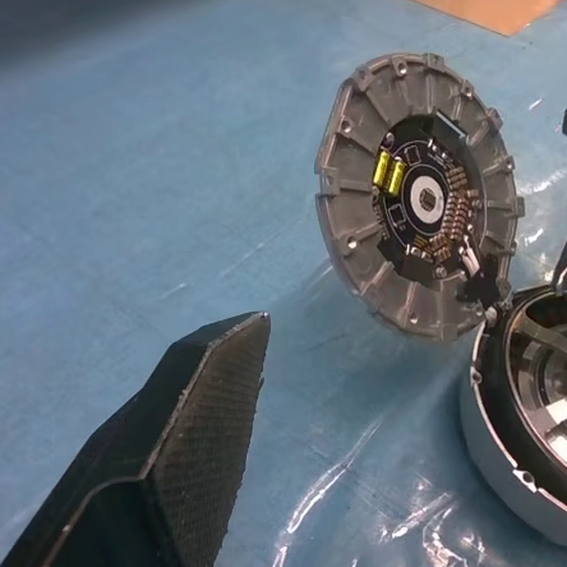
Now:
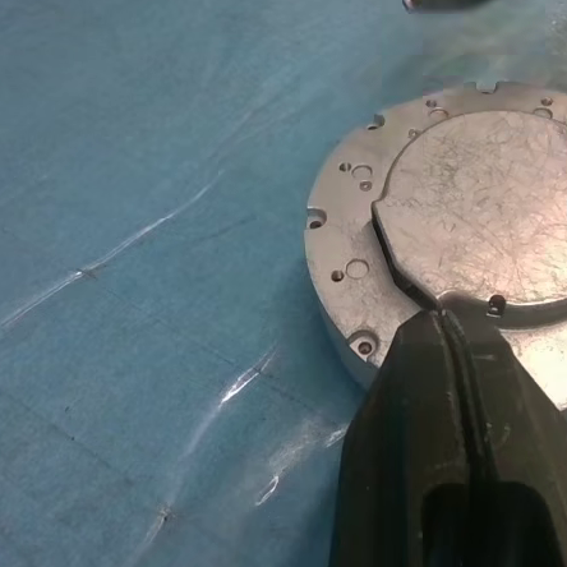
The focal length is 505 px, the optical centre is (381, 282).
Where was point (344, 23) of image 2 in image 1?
hidden
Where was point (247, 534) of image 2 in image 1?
out of view
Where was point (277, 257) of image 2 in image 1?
[361, 371]
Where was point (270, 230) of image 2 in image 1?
[356, 347]
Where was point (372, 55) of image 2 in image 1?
hidden
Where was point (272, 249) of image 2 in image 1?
[357, 364]
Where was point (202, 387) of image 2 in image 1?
[302, 476]
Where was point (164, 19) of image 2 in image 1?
[273, 149]
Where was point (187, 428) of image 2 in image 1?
[290, 508]
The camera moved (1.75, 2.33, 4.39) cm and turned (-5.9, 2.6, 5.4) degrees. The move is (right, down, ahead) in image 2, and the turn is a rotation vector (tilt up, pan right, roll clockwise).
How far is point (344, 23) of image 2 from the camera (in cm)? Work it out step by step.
Same point in image 1: hidden, so can't triangulate
Depth: about 23.2 cm
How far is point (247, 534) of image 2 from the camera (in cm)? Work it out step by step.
Same point in image 1: out of view, so can't triangulate
Depth: about 11.2 cm
